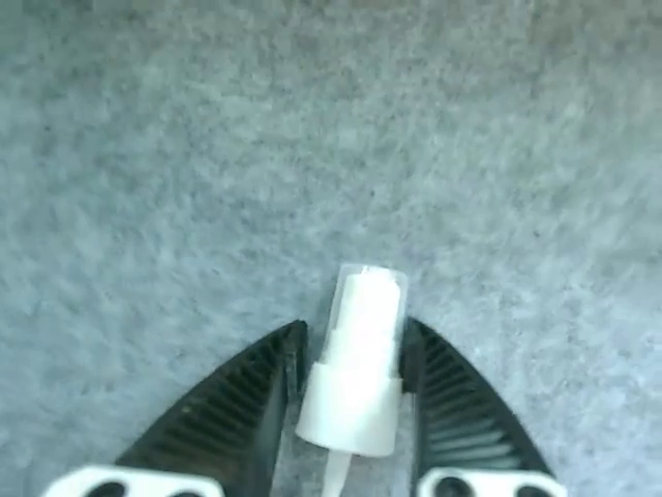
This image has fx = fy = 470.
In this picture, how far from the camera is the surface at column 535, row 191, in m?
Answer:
Estimated at 0.125 metres.
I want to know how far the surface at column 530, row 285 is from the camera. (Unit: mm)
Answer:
It's 123 millimetres away.
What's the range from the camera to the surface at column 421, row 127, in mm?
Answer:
124 millimetres, roughly.
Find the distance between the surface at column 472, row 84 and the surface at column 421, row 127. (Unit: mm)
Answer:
Straight line: 19 millimetres.
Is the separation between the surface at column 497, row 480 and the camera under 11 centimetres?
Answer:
yes
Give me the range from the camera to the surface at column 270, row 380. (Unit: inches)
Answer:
3.9 inches from the camera.
